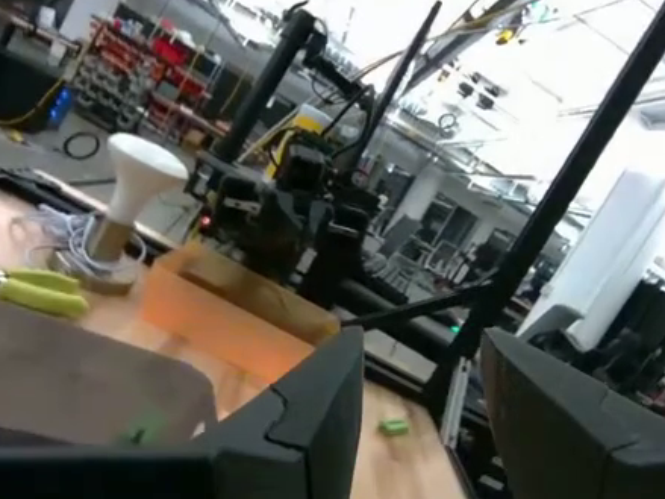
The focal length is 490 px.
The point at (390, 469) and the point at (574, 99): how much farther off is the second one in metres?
3.63 meters.
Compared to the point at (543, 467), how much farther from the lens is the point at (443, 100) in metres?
Approximately 4.40 meters.
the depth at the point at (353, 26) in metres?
The camera is 4.17 meters from the point at (353, 26).
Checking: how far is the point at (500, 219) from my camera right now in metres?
Somewhere near 4.41 meters.
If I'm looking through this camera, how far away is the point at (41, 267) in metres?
Roughly 0.51 meters.
